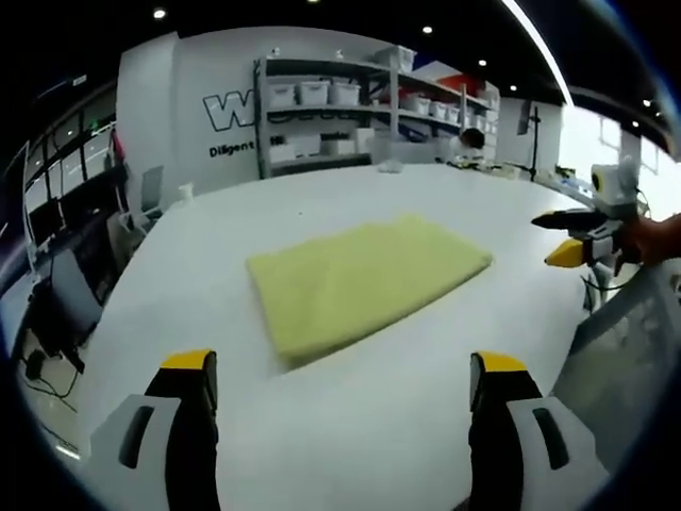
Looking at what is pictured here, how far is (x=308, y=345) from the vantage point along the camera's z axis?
20.4cm

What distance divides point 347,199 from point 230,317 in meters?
0.487

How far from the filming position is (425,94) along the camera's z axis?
2886mm

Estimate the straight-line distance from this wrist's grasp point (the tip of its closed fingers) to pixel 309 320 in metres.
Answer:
0.118

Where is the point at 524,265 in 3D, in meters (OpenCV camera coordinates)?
(0.338, 0.020, 0.327)

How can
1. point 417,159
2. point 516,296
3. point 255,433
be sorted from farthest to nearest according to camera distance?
point 417,159 → point 516,296 → point 255,433

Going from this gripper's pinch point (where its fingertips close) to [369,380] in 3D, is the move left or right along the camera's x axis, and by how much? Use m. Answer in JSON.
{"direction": "right", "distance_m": 0.025}

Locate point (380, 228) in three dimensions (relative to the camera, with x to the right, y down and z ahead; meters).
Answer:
(0.072, -0.053, 0.450)

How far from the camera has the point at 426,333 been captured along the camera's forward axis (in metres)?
0.228

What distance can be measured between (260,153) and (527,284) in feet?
8.936

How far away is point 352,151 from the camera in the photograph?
94.10 inches

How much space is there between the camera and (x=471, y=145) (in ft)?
6.006

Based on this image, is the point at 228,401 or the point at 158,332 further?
the point at 158,332

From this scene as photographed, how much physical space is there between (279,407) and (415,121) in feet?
13.038

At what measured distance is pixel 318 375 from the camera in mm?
190

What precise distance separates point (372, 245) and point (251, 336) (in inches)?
9.73

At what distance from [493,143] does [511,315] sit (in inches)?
209.36

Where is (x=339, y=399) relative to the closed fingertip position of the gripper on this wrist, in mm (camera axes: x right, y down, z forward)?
(-2, 75, 43)

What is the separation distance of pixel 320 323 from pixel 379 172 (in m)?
0.943

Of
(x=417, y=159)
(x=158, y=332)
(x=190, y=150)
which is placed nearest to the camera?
(x=158, y=332)

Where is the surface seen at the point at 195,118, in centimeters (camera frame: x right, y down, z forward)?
(-166.2, -151.1, 175.7)

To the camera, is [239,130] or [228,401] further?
[239,130]

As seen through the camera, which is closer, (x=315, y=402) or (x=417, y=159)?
(x=315, y=402)

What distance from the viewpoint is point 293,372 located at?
192mm

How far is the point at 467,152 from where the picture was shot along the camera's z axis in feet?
5.952

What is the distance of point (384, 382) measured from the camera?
7.11 inches

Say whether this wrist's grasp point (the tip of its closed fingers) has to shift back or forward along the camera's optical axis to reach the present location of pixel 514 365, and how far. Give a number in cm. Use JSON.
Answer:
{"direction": "back", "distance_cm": 5.5}
